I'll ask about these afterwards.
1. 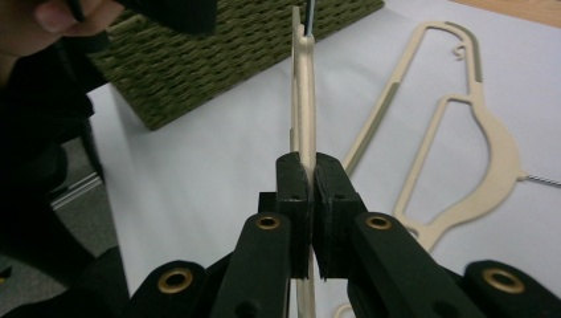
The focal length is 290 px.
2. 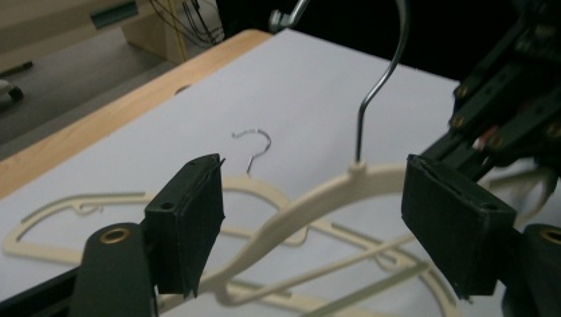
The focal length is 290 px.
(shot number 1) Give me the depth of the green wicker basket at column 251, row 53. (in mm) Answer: 356 mm.
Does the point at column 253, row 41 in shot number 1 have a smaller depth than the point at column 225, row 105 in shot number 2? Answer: Yes.
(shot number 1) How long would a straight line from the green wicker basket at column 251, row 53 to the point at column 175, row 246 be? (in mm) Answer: 239 mm.
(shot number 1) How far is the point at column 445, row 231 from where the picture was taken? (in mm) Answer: 205 mm.
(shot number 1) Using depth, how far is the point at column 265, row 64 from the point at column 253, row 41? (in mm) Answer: 35 mm.
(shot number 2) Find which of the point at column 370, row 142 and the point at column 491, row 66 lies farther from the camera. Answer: The point at column 370, row 142.
